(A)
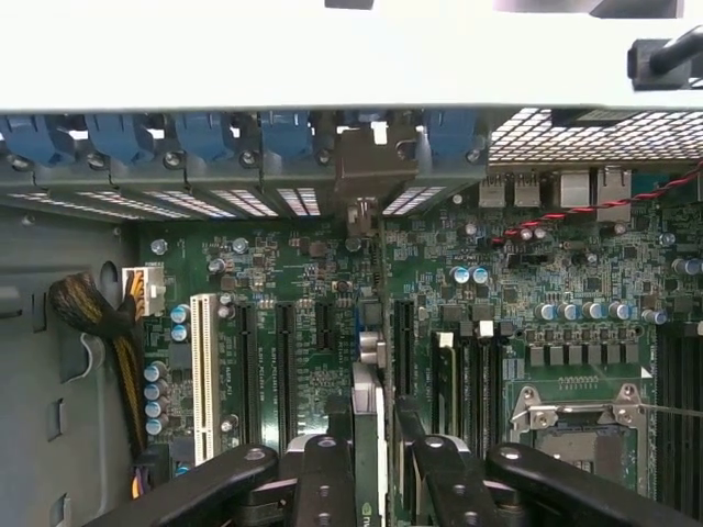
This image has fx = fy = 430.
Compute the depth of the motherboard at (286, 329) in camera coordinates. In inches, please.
8.9 inches.
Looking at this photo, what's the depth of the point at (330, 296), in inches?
8.9 inches.
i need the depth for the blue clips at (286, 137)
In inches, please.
4.2 inches.
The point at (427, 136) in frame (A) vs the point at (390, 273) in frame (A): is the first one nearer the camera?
Yes.
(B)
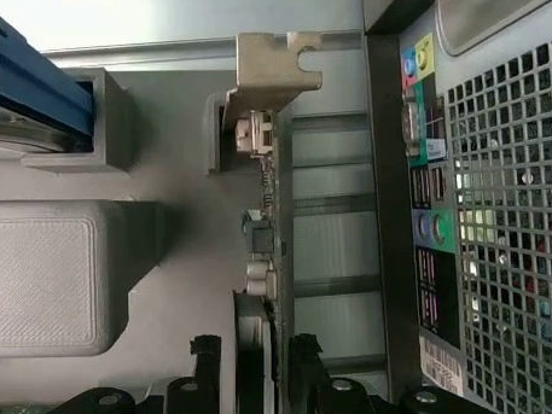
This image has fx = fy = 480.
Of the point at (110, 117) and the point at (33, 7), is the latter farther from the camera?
Yes.
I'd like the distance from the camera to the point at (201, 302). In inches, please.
8.9 inches.
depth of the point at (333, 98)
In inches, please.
9.2 inches.
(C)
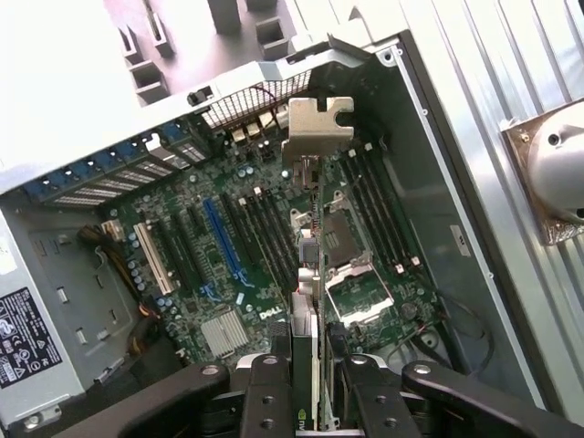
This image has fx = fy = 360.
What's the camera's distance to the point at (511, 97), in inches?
18.1 inches.
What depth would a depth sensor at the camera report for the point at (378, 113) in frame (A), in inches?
4.3 inches.
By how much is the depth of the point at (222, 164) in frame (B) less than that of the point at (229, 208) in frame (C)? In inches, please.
8.4 inches.
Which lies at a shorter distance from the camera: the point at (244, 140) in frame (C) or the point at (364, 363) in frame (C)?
The point at (364, 363) in frame (C).
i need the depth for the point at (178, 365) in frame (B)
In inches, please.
8.8 inches.
